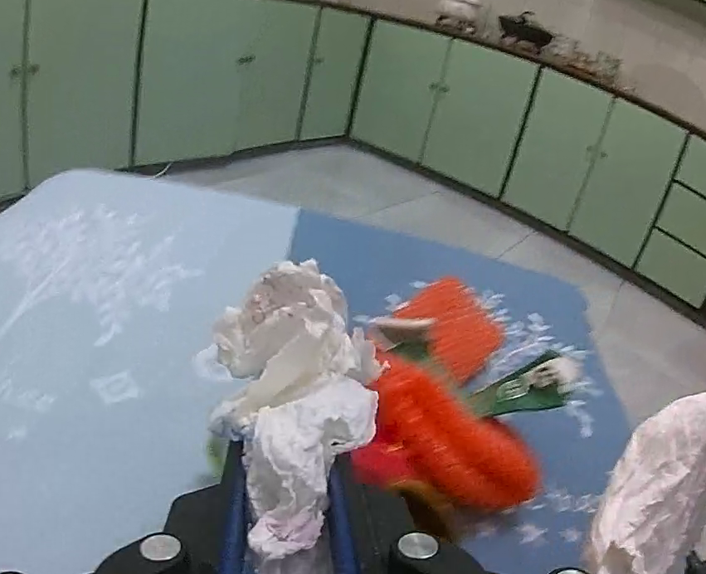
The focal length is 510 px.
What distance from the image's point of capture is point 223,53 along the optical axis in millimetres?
1778

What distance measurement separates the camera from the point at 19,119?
124.8 cm

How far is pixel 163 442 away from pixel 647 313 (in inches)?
81.22

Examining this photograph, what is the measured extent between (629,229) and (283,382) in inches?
89.42

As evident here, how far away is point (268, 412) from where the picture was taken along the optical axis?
109mm

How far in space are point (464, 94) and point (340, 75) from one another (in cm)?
63.1

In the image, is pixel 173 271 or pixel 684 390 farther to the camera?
pixel 684 390

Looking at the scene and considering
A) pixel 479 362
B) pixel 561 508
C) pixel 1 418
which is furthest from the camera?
pixel 479 362

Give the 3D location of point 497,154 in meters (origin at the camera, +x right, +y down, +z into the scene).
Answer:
(0.688, -0.622, 2.278)

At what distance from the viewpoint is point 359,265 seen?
0.46 meters

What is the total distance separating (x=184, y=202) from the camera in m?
0.49

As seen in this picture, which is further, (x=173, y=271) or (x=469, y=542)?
(x=173, y=271)

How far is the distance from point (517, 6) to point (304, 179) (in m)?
1.61

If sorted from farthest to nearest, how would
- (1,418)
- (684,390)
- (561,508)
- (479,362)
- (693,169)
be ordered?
(693,169)
(684,390)
(479,362)
(561,508)
(1,418)

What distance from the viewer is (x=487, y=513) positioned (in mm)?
254

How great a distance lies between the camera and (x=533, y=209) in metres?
2.25

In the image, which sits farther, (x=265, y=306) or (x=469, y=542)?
(x=469, y=542)

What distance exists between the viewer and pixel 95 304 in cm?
32.2

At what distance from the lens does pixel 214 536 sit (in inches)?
3.07

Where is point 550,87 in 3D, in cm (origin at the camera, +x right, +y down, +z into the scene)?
(89.4, -88.4, 202.0)

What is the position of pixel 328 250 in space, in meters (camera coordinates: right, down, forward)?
(-0.022, -0.034, 0.467)

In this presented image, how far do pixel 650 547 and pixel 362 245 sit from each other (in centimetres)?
39.0

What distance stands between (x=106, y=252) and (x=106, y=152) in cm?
143.6
